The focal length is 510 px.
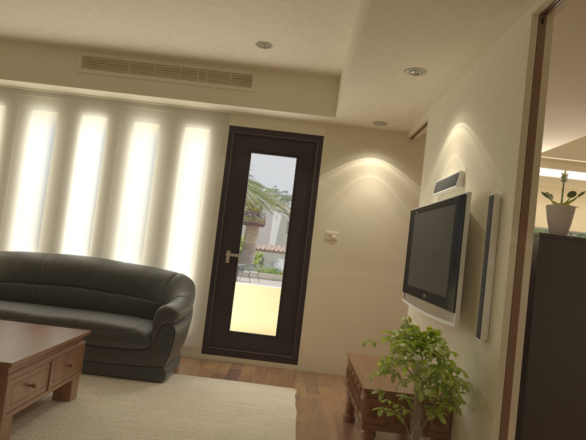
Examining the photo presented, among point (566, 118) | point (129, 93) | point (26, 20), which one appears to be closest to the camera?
point (566, 118)

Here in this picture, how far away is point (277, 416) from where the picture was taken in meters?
3.78

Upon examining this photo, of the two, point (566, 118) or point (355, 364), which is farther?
point (566, 118)

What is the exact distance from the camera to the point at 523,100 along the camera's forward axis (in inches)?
98.6

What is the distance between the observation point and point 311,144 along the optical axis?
5.41 meters

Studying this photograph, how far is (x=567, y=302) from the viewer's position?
8.82 feet

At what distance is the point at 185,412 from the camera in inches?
142

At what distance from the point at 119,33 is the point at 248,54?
117 centimetres

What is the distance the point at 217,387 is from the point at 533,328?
268 cm

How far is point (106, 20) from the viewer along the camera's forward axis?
4362mm

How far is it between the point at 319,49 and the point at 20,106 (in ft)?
10.8

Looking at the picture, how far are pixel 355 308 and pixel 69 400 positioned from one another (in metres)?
2.84

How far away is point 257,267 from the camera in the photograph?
538cm

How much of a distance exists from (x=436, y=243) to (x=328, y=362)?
2.41 metres

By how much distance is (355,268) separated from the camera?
5319mm

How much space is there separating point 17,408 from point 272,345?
281 cm

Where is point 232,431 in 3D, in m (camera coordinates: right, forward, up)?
(-0.40, 3.37, -1.40)

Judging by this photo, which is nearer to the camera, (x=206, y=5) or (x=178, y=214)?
(x=206, y=5)

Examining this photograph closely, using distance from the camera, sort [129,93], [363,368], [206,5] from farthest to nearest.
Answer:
[129,93] → [206,5] → [363,368]

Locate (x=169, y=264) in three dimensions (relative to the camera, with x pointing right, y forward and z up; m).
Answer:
(-1.30, 5.31, -0.46)

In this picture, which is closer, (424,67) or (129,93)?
(424,67)

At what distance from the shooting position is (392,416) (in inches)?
117

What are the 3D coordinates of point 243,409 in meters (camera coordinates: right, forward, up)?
(-0.37, 3.83, -1.43)
